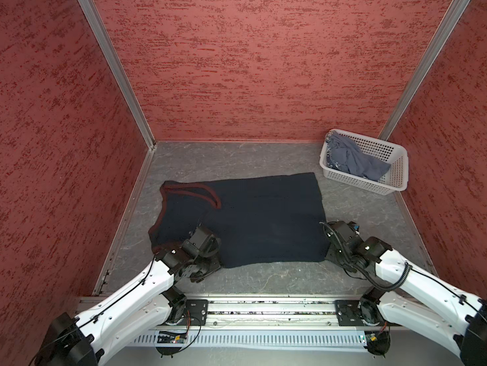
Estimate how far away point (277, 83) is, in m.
1.003
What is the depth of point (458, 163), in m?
0.803
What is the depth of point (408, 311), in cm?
57.2
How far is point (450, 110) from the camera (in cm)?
83.8
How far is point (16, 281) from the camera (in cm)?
56.6
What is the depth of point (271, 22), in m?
0.820
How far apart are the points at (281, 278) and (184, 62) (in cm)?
88.2
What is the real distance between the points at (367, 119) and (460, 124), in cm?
40.6
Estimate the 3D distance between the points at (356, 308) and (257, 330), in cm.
31.9
